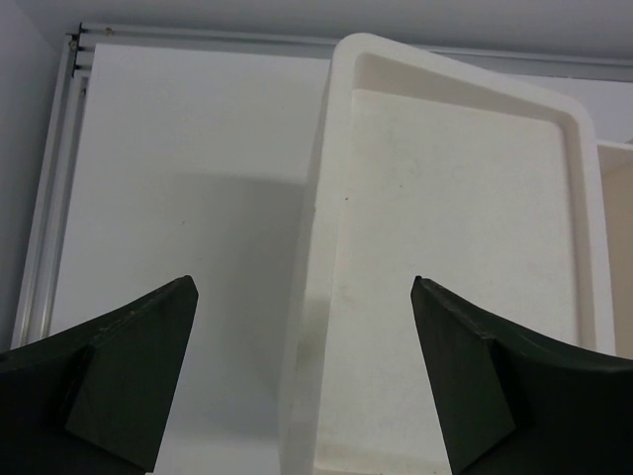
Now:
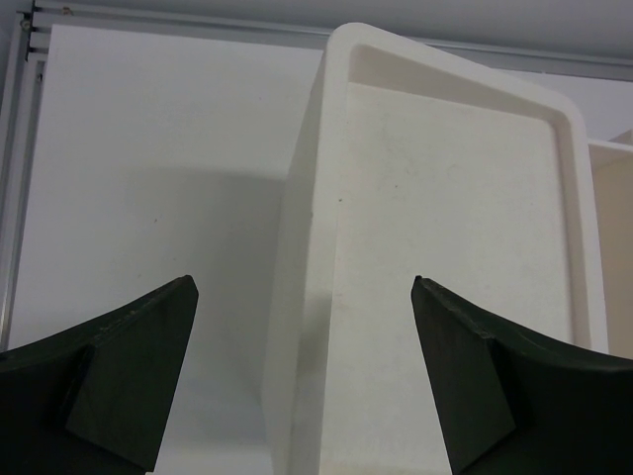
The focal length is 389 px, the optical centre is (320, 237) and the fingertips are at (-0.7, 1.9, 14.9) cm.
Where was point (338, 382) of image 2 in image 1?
[341, 370]
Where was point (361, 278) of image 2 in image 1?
[365, 272]
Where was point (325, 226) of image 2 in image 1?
[328, 221]
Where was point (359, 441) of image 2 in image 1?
[361, 427]
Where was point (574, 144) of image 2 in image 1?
[581, 146]
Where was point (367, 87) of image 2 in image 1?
[374, 93]
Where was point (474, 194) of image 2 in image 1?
[478, 194]
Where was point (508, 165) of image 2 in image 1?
[515, 166]
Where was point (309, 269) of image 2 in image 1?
[311, 260]
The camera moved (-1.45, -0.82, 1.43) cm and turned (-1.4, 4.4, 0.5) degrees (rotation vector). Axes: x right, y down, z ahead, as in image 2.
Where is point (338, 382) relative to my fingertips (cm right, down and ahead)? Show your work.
Same point in image 1: (341, 370)
Lens distortion: small
Corrected for the turn = (341, 370) rotated by (1.4, -4.4, -0.5) degrees = (312, 359)
Parallax in x = 312 - 338 = -26 px
Pixels from centre = 312 - 320 = -8 px
Depth = (focal length * move right - pixels from centre * move ahead) / parallax = (389 * (-1.45) - (-8) * 1.43) / (-26) = (-564.05 - (-11.44)) / (-26) = -552.61 / (-26) = 21.3 cm
Right of the camera = (x - centre x) * depth / focal length = (338 - 320) * 21.3 / 389 = 1.0 cm
Down from the camera = (y - centre y) * depth / focal length = (382 - 237) * 21.3 / 389 = 7.9 cm
From the fingertips = (right, down, depth) - fingertips = (1.0, 7.9, 21.3) - (-0.7, 1.9, 14.9) = (1.7, 6.0, 6.4) cm
Between the fingers? no
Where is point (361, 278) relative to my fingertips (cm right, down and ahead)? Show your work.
Same point in image 1: (365, 272)
Lens distortion: small
Corrected for the turn = (365, 272) rotated by (1.4, -4.4, -0.5) degrees = (335, 262)
Parallax in x = 335 - 361 = -26 px
Pixels from centre = 335 - 320 = 15 px
Depth = (focal length * move right - pixels from centre * move ahead) / parallax = (389 * (-1.45) - 15 * 1.43) / (-26) = (-564.05 - 21.45) / (-26) = -585.5 / (-26) = 22.5 cm
Right of the camera = (x - centre x) * depth / focal length = (361 - 320) * 22.5 / 389 = 2.4 cm
Down from the camera = (y - centre y) * depth / focal length = (278 - 237) * 22.5 / 389 = 2.4 cm
From the fingertips = (right, down, depth) - fingertips = (2.4, 2.4, 22.5) - (-0.7, 1.9, 14.9) = (3.1, 0.5, 7.6) cm
Between the fingers? no
